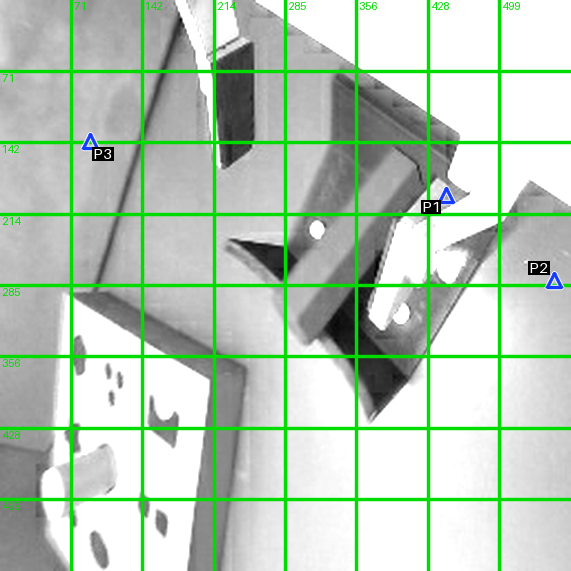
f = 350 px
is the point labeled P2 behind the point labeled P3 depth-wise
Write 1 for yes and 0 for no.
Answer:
0
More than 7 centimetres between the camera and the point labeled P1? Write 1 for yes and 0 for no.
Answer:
1
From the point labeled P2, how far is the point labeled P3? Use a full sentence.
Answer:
A string stretched from the point labeled P2 to the point labeled P3 would measure 41.6 centimetres.
